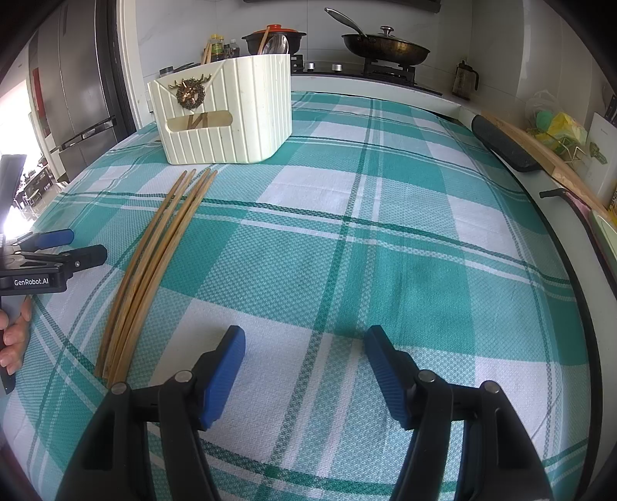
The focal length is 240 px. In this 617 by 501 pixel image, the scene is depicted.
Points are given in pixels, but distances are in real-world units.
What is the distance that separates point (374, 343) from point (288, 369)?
0.044 metres

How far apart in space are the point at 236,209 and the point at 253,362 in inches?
5.10

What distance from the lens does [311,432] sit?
0.091m

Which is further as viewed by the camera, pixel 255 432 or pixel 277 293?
pixel 277 293

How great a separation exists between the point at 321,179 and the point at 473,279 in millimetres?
164

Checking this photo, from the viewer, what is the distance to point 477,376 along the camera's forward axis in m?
0.099

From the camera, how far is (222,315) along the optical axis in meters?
0.130

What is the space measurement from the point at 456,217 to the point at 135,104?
976mm

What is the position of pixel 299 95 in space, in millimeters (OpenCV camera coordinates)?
(-13, -445, 499)

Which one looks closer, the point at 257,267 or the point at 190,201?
the point at 257,267

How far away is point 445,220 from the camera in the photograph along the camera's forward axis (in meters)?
0.183

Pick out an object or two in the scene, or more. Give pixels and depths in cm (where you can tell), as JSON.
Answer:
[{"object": "frying pan", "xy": [385, 48]}, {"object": "ladle", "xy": [276, 42]}, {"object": "holder", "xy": [228, 115], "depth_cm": 20.2}, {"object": "cutting board", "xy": [540, 162]}]

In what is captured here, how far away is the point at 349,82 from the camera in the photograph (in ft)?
1.551

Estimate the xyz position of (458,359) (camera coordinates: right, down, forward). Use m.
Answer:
(0.089, 0.053, 0.107)

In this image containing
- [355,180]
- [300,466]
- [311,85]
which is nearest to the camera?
[300,466]

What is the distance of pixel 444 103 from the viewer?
43.4 cm

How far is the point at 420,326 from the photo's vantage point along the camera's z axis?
12.3 centimetres

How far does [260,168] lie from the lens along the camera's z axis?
24.0 centimetres
